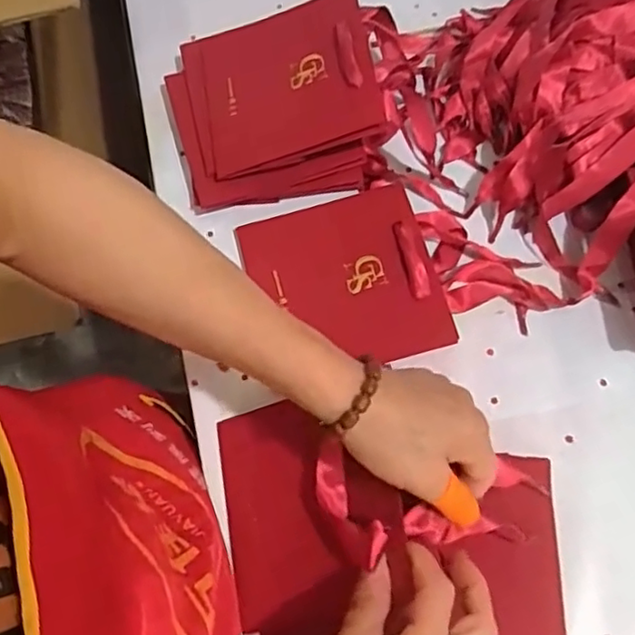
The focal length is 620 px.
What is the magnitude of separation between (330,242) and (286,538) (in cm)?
22.1

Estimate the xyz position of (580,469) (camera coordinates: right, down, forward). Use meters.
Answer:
(0.186, 0.108, 0.441)

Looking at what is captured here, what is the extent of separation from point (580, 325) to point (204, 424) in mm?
294

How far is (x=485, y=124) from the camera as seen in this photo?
53.3 cm

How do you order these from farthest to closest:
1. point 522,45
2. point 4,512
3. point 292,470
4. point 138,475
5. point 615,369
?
point 522,45 → point 615,369 → point 292,470 → point 138,475 → point 4,512

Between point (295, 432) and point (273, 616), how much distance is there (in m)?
0.115

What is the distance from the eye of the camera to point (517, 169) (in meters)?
0.487

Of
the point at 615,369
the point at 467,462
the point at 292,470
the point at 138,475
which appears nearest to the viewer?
the point at 467,462

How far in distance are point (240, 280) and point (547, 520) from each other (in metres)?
0.259

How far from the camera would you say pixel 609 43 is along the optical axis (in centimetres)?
46.7

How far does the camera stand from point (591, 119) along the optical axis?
1.541 feet

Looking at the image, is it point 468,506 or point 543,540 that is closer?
point 468,506

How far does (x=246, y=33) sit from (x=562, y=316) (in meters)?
0.355

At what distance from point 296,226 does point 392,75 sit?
14.2 cm

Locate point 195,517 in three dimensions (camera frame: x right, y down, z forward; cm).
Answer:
(-7.1, 11.6, 36.0)

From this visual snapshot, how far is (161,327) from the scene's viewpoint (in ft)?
1.016

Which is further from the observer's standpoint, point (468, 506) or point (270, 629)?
point (270, 629)

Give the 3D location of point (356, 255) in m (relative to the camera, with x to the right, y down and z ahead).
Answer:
(0.031, -0.048, 0.483)

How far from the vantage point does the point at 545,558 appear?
0.391 meters

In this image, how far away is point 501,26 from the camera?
525 millimetres

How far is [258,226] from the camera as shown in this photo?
0.503 metres

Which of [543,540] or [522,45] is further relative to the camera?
[522,45]

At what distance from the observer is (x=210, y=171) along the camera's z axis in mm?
501
